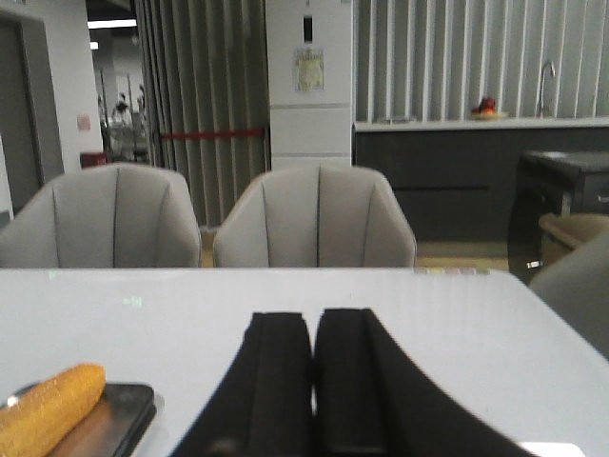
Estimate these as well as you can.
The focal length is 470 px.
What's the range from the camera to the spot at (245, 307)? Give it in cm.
Approx. 73.2 centimeters

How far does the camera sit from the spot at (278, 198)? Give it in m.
Approx. 1.195 meters

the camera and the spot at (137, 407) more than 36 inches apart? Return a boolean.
False

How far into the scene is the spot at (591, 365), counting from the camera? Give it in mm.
Approx. 549 millimeters

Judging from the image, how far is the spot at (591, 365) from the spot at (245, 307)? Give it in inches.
Approx. 18.3 inches

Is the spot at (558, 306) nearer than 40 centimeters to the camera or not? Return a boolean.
False

